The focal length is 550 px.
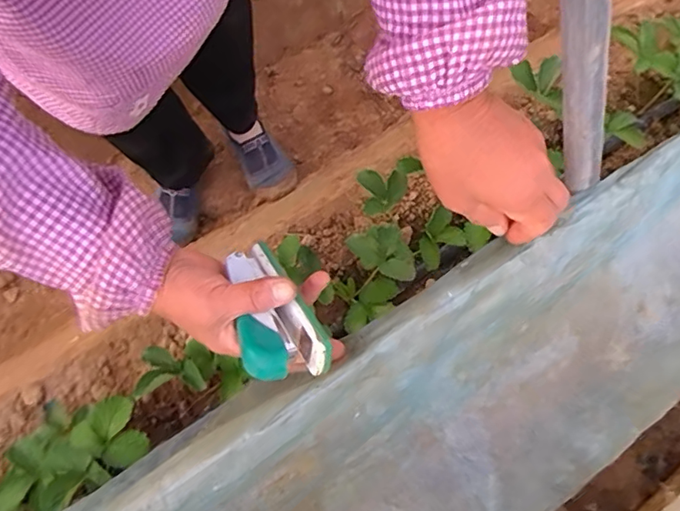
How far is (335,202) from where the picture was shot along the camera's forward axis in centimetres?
82.1

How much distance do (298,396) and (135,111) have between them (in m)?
0.473

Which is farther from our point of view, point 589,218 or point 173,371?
point 173,371

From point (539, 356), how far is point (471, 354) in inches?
3.90

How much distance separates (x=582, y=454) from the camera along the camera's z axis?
21.88 inches

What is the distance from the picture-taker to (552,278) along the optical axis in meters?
0.447

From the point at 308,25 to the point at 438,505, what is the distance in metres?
0.933

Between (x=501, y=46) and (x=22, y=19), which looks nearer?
(x=501, y=46)

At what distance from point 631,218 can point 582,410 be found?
0.212 meters

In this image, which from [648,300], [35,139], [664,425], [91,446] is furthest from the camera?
[664,425]

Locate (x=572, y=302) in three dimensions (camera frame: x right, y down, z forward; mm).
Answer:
(231, 47, 550)

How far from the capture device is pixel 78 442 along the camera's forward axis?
2.134 feet

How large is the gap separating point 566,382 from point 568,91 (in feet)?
1.113

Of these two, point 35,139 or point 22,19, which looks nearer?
point 35,139

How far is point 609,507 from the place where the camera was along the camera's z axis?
2.301 ft

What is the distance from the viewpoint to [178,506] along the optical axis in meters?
0.393

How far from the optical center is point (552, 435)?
1.850ft

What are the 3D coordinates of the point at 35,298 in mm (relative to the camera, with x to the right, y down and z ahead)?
(-594, 83, 1081)

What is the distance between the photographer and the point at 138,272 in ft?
1.270

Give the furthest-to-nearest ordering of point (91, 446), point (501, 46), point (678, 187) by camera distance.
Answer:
point (91, 446) > point (678, 187) > point (501, 46)

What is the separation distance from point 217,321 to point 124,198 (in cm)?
10.9

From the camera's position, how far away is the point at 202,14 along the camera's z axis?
2.143 feet

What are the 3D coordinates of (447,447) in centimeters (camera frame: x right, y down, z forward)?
(11.4, 20.4, 59.0)
